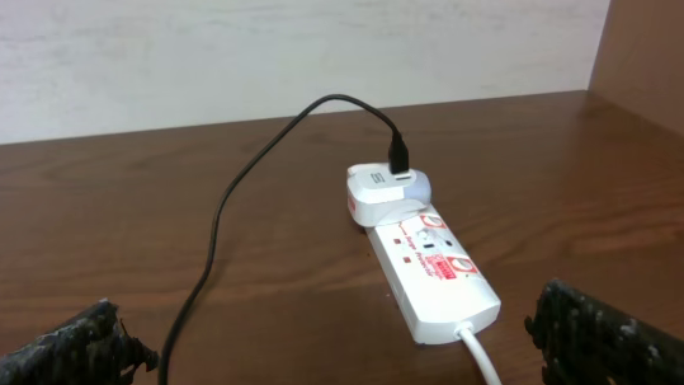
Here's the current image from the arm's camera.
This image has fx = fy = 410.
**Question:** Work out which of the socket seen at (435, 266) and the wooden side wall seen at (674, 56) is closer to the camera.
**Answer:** The socket

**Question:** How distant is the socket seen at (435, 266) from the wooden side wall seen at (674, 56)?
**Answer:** Roughly 48.3cm

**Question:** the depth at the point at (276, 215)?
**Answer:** Roughly 41.3cm

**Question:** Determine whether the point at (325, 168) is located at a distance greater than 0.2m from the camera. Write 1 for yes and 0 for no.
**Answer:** 1

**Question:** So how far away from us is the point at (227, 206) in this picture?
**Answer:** Roughly 42.6cm

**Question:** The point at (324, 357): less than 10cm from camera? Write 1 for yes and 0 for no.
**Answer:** 0

